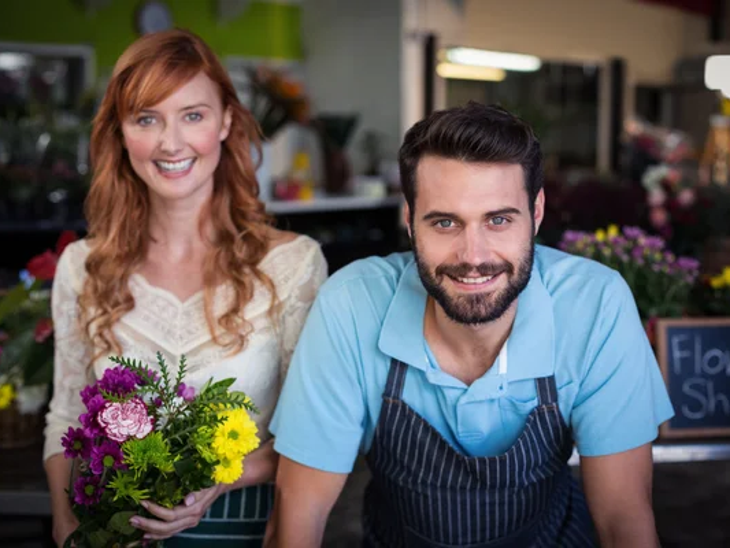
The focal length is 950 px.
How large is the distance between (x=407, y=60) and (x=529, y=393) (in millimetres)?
7555

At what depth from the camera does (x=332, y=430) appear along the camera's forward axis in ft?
5.63

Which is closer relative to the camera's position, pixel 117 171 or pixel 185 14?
pixel 117 171

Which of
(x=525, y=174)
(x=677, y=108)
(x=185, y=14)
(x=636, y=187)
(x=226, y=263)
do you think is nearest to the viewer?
(x=525, y=174)

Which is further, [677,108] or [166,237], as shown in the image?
[677,108]

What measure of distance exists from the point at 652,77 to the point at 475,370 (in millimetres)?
11170

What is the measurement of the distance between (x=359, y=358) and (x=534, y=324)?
326 mm

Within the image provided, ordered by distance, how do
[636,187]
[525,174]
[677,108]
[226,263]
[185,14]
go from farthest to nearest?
[677,108] → [185,14] → [636,187] → [226,263] → [525,174]

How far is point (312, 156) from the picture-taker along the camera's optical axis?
10044 mm

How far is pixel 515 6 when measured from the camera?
9.78 m

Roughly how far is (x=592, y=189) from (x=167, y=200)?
2.13 metres

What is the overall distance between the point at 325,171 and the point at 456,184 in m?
6.22

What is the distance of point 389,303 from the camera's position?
1794mm

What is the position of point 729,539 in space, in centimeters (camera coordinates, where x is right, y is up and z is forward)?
(84, -61, 219)

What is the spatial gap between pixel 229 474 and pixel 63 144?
454 cm

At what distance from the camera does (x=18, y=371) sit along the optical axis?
2.25 m

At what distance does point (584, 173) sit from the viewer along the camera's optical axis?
32.7ft

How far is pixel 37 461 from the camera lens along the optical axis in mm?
2181

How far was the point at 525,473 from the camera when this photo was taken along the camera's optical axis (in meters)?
1.72

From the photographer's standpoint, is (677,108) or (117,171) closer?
(117,171)

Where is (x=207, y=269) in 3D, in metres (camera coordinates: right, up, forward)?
(-0.33, 0.01, 2.00)

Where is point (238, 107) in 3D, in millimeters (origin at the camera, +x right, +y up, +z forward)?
(-271, 358, 2039)

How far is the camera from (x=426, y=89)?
348 inches
